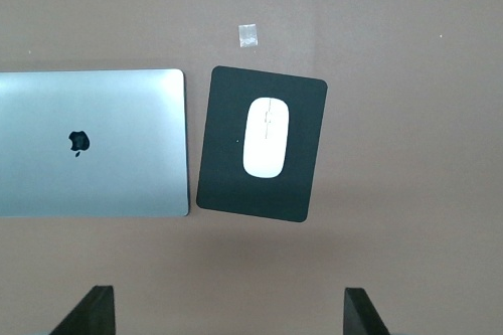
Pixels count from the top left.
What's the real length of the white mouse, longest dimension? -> around 11.4 cm
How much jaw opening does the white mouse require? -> around 5.8 cm
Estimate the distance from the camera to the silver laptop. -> around 55.6 cm
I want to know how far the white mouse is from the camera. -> around 54.9 cm
